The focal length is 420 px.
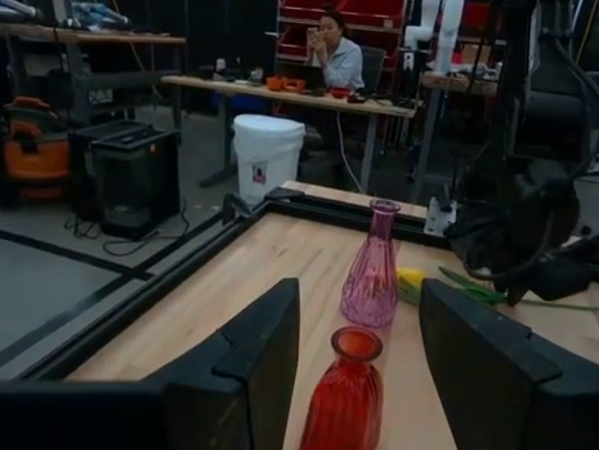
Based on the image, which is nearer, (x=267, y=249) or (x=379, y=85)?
(x=267, y=249)

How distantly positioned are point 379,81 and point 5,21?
2793 mm

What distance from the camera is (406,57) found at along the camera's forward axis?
252.4cm

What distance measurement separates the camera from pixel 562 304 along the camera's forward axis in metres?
0.557

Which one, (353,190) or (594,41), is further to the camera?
(594,41)

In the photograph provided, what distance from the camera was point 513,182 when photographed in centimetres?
42.8

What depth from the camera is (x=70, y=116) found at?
129.15 inches

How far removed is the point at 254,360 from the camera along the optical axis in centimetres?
6.4

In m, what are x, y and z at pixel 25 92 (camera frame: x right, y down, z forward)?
(-2.018, -0.979, 3.202)

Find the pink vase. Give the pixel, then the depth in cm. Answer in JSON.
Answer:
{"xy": [372, 266], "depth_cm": 47.7}

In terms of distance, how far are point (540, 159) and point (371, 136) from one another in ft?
8.607

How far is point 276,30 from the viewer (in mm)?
3814

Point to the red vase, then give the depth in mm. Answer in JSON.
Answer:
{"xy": [344, 399], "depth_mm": 302}

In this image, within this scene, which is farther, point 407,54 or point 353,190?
point 353,190

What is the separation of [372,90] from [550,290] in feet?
9.389

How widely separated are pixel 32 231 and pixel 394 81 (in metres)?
2.675

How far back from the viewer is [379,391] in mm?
319

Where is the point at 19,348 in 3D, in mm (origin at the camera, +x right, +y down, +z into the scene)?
(-1019, 453, 1581)

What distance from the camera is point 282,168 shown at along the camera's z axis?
269.2cm
